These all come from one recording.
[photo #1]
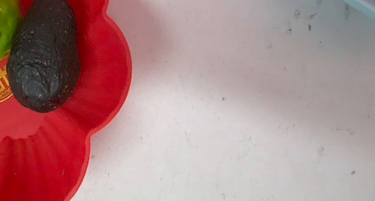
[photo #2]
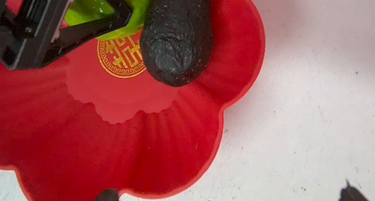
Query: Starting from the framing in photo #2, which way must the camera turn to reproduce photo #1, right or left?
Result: Right.
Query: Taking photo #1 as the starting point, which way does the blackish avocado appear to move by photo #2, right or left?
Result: Right.
